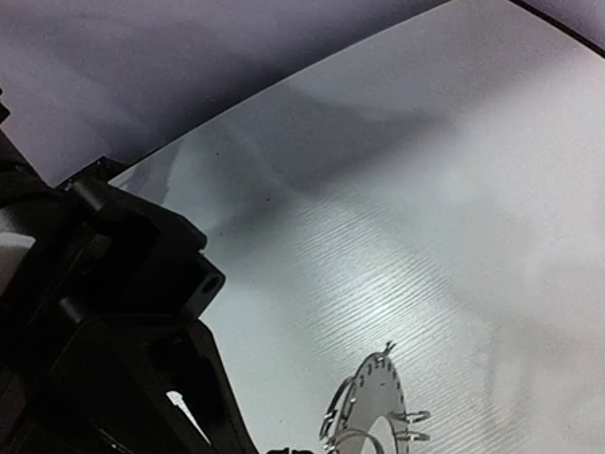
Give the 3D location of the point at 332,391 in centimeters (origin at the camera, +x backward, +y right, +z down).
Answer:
(-39.0, 2.7, 14.6)

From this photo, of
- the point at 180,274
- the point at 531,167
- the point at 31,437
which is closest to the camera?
the point at 31,437

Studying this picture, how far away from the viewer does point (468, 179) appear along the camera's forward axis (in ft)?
1.565

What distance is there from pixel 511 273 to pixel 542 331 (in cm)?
6.4

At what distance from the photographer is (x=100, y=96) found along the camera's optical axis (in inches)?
24.63

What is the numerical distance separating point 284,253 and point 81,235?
1.272 feet

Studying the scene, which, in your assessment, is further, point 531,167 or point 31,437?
point 531,167

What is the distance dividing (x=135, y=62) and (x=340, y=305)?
46.1 centimetres

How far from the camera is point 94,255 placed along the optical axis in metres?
0.112

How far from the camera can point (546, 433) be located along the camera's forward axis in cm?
31.2

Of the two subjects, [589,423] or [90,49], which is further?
[90,49]

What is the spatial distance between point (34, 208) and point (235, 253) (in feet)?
1.258

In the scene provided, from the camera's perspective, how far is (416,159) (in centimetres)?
51.3

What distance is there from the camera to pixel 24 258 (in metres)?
0.103

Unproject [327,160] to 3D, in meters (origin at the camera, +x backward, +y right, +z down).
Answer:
(-0.553, 0.030, -0.080)

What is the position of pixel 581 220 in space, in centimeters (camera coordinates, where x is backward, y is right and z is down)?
(-40.7, 28.2, -0.7)

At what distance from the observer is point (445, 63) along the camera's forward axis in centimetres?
59.7

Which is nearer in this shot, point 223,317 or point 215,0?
point 223,317

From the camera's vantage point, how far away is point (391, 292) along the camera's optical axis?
42.9 cm

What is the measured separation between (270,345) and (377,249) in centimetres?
14.3

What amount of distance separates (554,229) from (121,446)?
43.5 cm

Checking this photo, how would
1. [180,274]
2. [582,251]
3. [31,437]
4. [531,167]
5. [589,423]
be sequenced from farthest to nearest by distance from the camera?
[531,167], [582,251], [589,423], [180,274], [31,437]

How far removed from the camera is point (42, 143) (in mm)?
630
